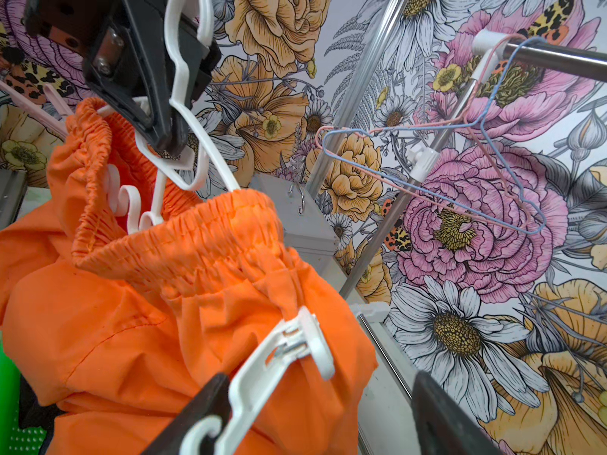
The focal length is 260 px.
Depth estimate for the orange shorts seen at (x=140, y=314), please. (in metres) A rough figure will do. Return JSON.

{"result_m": 0.21}

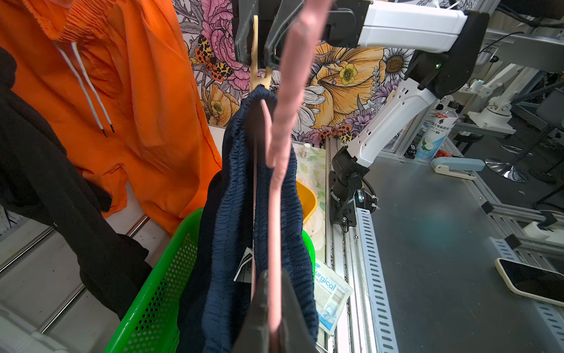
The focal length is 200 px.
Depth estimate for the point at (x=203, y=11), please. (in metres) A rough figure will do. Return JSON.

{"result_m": 0.66}

